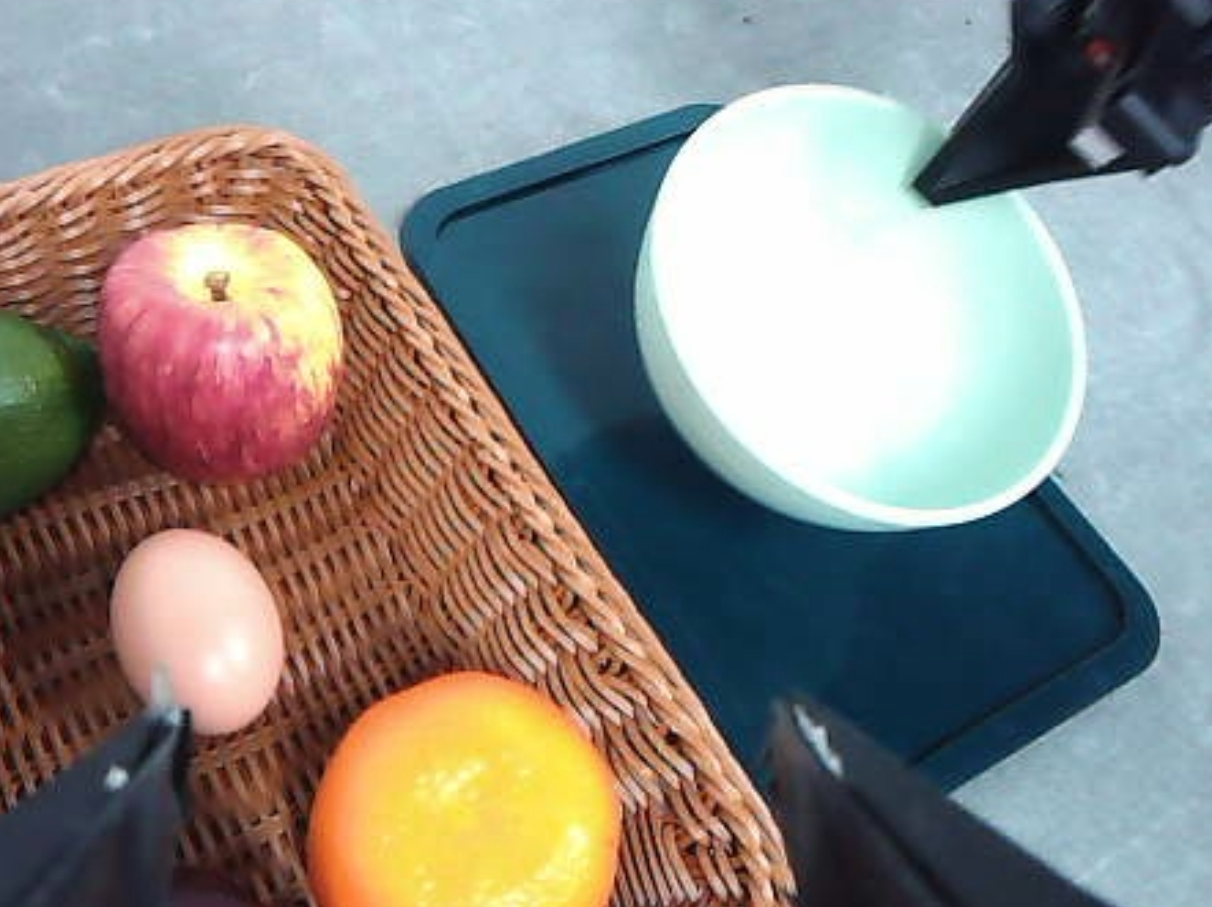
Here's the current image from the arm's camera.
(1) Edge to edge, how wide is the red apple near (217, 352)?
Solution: 6.8cm
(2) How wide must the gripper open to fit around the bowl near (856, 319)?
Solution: 14.1cm
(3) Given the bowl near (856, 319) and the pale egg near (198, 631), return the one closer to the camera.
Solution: the pale egg
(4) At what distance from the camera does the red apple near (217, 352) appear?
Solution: 33.9cm
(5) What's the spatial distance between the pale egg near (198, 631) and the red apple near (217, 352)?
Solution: 7.5cm
